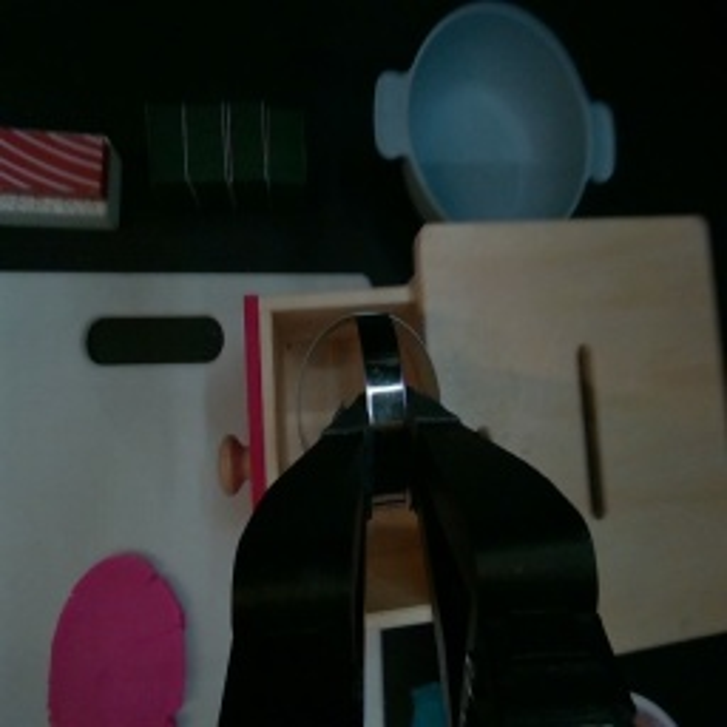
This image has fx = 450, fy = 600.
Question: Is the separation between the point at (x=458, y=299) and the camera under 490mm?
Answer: yes

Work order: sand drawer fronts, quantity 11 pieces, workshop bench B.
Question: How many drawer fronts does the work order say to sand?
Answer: The work order says to sand 11 pieces.

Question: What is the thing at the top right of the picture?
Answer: A blue-grey bowl with two handles

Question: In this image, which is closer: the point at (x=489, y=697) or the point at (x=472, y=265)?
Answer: The point at (x=489, y=697) is closer to the camera.

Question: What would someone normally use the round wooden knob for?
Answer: It is normally used to pull the drawer open or push it shut.

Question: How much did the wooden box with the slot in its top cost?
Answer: I can't tell its price from the photo.

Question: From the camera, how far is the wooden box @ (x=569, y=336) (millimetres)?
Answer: Somewhere near 204mm.

